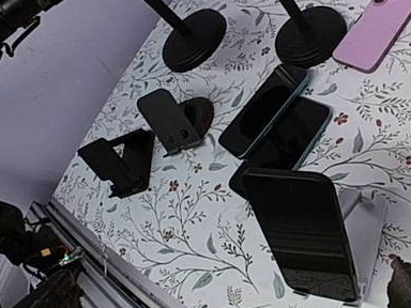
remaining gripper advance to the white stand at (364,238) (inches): 6.8
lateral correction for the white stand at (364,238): right
